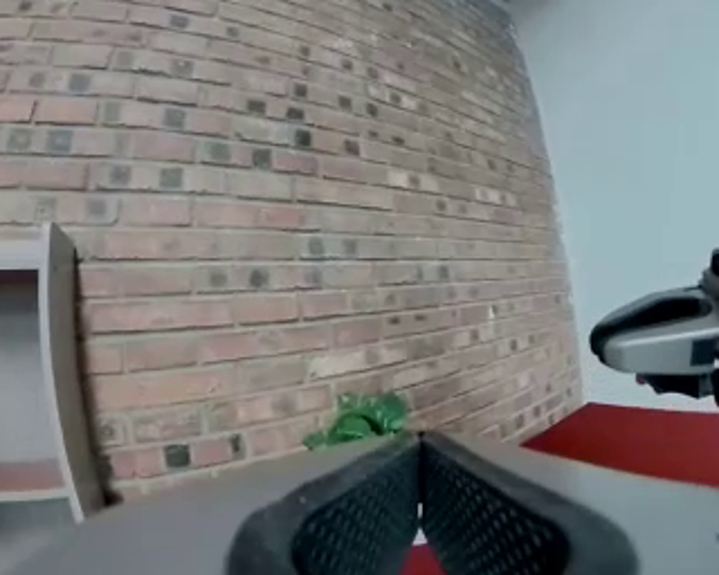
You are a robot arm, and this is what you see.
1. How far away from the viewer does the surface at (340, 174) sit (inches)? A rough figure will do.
29in.
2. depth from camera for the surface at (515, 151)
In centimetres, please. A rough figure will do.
110cm.
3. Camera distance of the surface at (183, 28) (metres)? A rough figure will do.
0.57m.
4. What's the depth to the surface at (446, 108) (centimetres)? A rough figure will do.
93cm.
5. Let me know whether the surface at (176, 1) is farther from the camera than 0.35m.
Yes.
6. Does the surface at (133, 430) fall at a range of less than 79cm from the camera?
Yes.
